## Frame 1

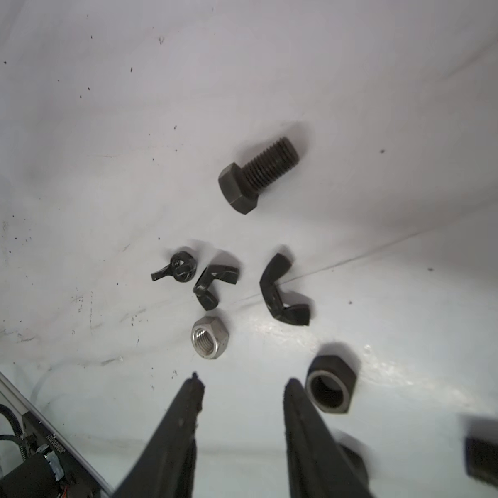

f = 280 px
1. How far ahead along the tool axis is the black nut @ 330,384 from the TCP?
The black nut @ 330,384 is 3.3cm ahead.
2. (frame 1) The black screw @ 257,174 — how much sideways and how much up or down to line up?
1.1cm right and 5.0cm up.
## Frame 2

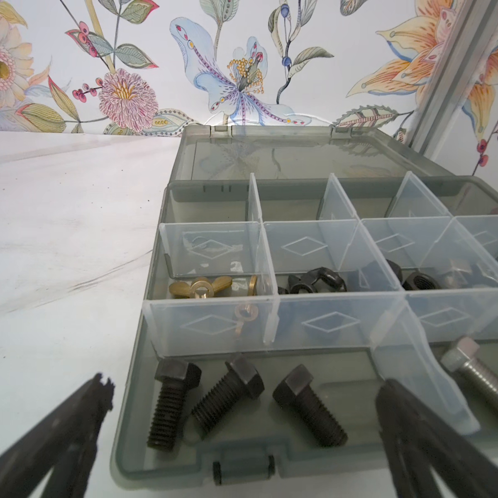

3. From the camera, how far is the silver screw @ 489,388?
Roughly 16.5cm.
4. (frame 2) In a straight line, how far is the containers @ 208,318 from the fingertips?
Looks like 6.2cm.
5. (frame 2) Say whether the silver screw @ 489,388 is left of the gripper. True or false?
False
